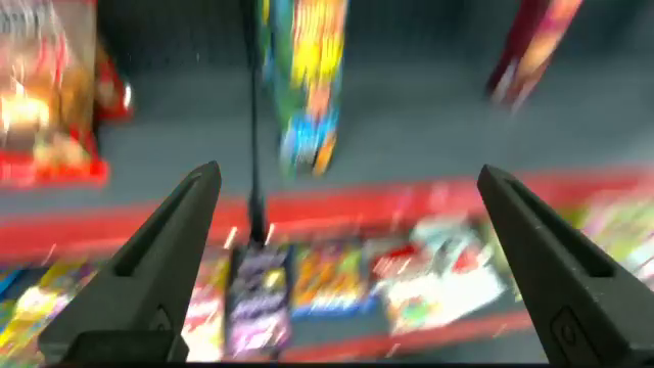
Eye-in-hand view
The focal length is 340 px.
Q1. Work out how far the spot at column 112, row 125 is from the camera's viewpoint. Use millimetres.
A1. roughly 419 millimetres

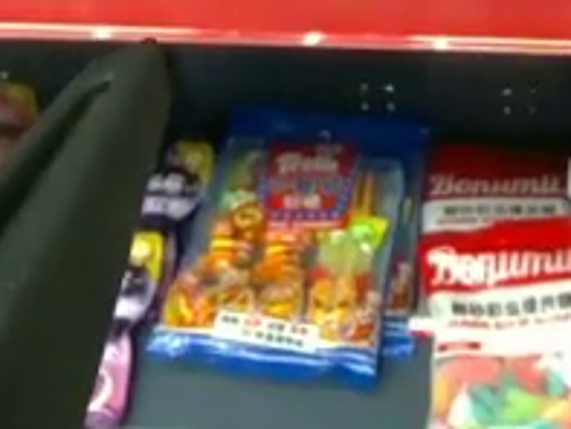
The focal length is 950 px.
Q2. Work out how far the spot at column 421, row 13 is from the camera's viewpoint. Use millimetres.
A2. roughly 332 millimetres

